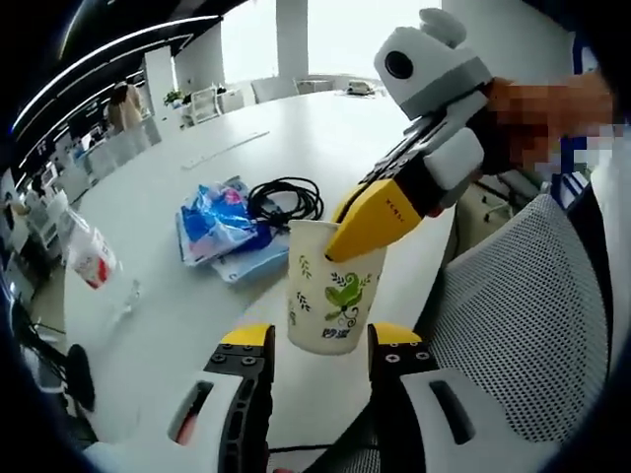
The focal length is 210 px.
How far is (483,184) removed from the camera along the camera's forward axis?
1911 millimetres

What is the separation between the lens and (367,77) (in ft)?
6.787

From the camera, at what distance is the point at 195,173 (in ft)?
1.369

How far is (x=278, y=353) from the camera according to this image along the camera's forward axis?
16.6cm

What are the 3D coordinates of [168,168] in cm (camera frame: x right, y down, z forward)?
(-44.3, -19.0, 45.9)

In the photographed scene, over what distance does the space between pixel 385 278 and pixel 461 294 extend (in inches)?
3.61

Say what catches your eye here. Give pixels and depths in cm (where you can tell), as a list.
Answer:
- plastic bottle [84,246]
- white table [197,325]: 17.8 cm
- white paper cup [330,296]: 11.3 cm
- grey mesh chair [523,325]
- coiled black cable [286,201]

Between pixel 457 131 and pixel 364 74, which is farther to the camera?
pixel 364 74

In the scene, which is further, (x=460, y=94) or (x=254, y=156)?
(x=254, y=156)

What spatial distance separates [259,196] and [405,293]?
239 mm

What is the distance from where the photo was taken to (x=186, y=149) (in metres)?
0.557

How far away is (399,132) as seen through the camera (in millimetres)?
624

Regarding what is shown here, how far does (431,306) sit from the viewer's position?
0.657 feet

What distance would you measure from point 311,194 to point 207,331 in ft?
0.839

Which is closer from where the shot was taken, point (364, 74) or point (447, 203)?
point (447, 203)

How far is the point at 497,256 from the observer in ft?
0.516

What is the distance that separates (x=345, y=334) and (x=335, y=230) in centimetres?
6.6

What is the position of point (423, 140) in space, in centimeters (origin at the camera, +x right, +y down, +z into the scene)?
(5.7, -5.3, 9.8)
